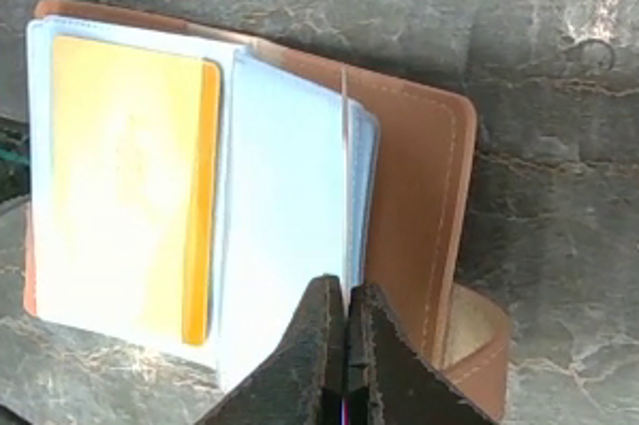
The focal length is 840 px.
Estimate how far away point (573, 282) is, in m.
0.18
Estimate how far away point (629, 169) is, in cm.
17.1
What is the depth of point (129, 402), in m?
0.29
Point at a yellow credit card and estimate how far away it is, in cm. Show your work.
Position in the image: (135, 112)
Edges: (124, 311), (138, 51)
Size in the image = √((138 − 124)² + (311 − 51)²) = 260 px
Actual size ≈ 7.8 cm
Depth = focal length × actual size / size in the image = 840 × 7.8 / 260 = 25.2 cm
